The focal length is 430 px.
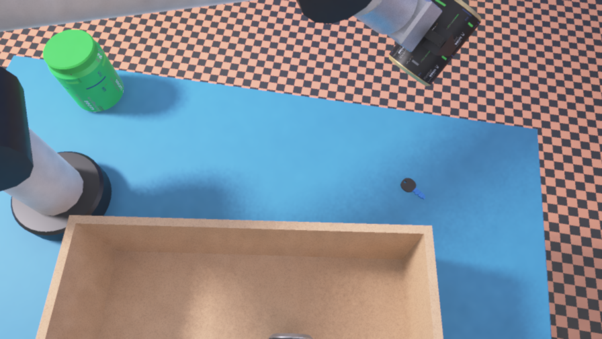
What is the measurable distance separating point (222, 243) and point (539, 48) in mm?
1452

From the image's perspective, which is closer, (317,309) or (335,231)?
(335,231)

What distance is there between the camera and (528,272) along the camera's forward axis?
57.2 cm

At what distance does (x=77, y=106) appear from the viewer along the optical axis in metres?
0.686

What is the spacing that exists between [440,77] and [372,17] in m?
1.059

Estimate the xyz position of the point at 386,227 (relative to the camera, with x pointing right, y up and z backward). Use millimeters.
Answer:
(94, -63, -474)

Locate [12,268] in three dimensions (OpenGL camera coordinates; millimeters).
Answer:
(-383, -132, -577)

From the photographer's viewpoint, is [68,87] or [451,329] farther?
[68,87]

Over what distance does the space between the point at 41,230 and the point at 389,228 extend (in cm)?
44.2

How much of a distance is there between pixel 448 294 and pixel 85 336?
0.446m

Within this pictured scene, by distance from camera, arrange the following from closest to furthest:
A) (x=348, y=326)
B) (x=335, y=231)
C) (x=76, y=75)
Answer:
(x=335, y=231), (x=348, y=326), (x=76, y=75)

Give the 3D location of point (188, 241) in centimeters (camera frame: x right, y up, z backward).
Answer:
(-13.8, -8.8, -53.1)

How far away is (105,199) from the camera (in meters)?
0.600

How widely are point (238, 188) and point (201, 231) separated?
14.2cm

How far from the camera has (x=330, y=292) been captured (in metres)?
0.559

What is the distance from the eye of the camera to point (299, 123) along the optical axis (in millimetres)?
671

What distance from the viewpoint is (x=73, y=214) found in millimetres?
572

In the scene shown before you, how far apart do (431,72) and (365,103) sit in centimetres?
84.7

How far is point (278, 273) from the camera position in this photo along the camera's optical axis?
0.570 meters

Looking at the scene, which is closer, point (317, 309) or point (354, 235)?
point (354, 235)

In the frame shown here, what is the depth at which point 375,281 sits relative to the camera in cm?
56.5

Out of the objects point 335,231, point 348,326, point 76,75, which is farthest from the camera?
point 76,75

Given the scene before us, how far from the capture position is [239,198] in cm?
61.8
